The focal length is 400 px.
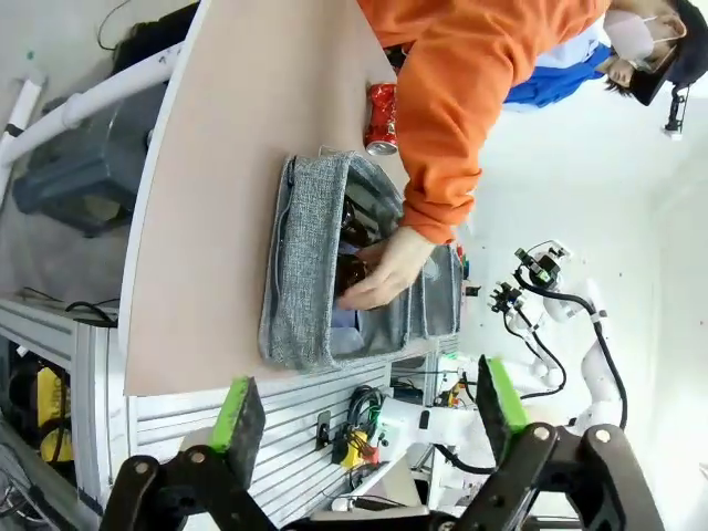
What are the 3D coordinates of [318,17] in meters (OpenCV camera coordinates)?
(-0.048, -0.339, 0.461)

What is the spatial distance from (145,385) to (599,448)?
0.935 ft

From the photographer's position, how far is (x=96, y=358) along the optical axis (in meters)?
0.348

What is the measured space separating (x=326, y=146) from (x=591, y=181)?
3864 mm

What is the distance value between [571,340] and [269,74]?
3.671m

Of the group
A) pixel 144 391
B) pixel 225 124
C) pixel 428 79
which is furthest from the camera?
pixel 428 79

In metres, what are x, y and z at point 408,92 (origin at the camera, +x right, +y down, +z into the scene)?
(0.064, -0.210, 0.437)

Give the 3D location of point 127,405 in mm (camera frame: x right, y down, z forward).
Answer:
(-250, 148, 378)

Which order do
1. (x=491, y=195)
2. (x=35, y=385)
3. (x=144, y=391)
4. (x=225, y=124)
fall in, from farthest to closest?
(x=491, y=195)
(x=35, y=385)
(x=225, y=124)
(x=144, y=391)

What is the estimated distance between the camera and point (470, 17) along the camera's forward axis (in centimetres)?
41.9

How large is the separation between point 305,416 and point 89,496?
485mm

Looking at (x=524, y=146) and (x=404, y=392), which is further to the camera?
(x=524, y=146)

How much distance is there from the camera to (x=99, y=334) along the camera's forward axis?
0.354 metres

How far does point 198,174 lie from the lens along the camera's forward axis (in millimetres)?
305

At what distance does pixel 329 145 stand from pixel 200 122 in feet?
0.796

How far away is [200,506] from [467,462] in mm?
1158

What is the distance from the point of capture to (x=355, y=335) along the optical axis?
1.974 ft

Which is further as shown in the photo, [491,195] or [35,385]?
[491,195]

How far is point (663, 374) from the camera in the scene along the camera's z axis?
284.1cm

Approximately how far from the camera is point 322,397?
0.839 meters

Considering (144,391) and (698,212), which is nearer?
(144,391)

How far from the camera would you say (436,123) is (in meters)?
0.426

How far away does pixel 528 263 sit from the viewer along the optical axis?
1098mm
